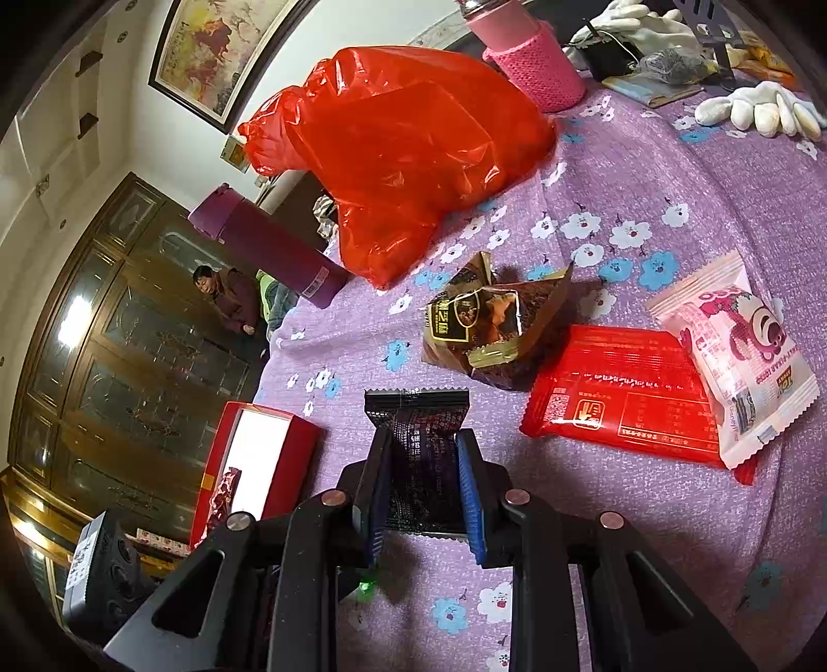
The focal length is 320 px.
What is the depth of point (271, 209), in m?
1.187
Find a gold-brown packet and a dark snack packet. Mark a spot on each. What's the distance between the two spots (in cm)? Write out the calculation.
Gold-brown packet: at (481, 331), depth: about 16.4 cm
Dark snack packet: at (419, 440), depth: about 11.9 cm
Gap across the image: about 5.5 cm
Depth gap = 16.4 - 11.9 = 4.5 cm
Total distance = sqrt(gap across the image^2 + depth gap^2) = sqrt(5.5^2 + 4.5^2) = 7.1 cm
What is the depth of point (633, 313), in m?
0.134
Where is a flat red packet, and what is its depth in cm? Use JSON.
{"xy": [621, 393], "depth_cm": 11.2}
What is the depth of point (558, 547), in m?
0.057
